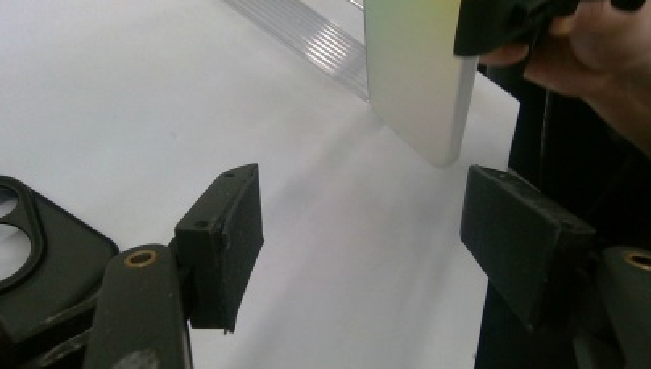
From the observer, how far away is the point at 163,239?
19.3 cm

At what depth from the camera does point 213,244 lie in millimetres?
71

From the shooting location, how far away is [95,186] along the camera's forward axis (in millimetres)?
195

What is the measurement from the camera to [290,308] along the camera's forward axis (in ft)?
0.652

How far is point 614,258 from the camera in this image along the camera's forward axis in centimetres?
6.5

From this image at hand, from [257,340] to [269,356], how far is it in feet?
0.034

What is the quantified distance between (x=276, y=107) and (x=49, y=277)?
0.191 metres

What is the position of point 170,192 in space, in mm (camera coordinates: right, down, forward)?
(-94, 5, 211)

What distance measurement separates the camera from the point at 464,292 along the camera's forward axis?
257mm

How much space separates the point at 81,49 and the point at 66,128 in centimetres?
7.5

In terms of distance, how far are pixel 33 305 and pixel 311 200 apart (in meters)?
0.158

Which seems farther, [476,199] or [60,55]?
[60,55]

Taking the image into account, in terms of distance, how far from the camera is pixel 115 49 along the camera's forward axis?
0.259 meters

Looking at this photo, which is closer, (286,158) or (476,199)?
(476,199)

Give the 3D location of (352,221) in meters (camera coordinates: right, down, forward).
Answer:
(0.019, 0.027, 0.253)

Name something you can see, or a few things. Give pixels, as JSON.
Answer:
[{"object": "iridescent phone case", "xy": [418, 71]}]

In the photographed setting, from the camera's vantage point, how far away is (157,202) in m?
0.204

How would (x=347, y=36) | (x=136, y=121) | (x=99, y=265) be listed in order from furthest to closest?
(x=347, y=36), (x=136, y=121), (x=99, y=265)
